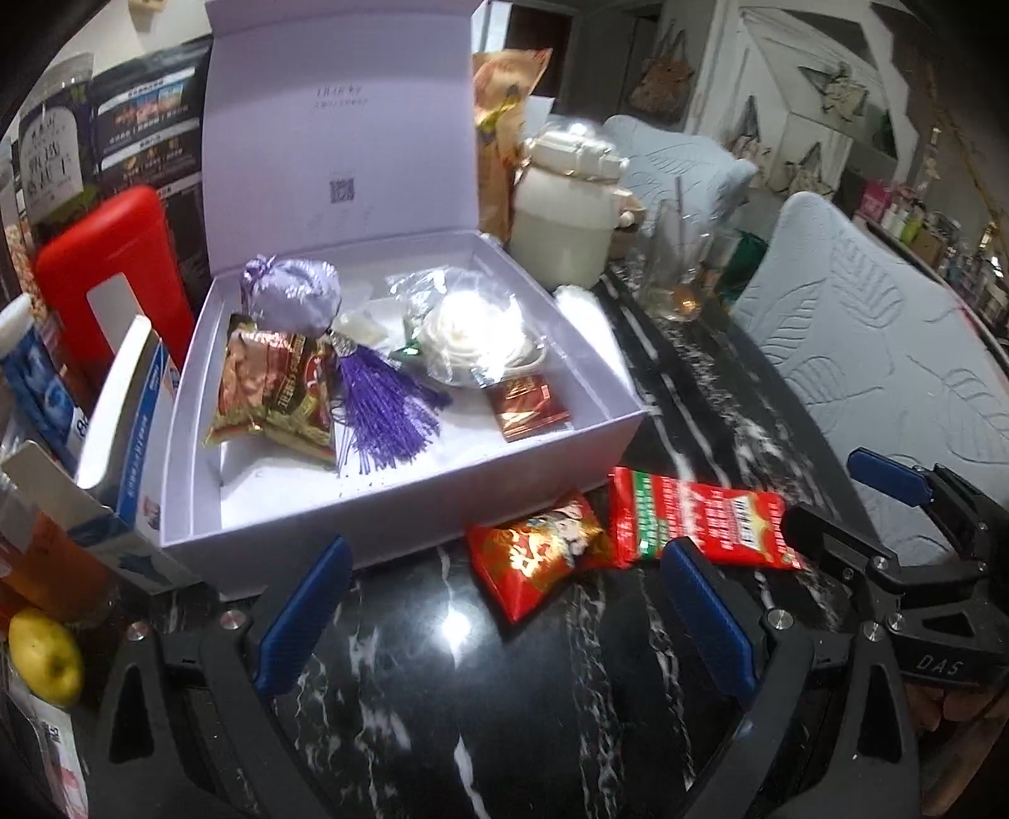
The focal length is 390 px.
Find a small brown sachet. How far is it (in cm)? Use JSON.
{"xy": [527, 407], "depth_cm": 23.3}
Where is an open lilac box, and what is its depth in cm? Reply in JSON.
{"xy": [404, 523], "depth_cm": 15.3}
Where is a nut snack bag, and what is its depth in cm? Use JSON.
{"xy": [275, 391], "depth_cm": 17.8}
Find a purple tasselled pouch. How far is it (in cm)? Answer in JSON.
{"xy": [294, 293], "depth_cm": 19.3}
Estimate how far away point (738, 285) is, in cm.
167.9
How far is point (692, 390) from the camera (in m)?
0.289
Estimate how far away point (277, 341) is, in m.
0.177
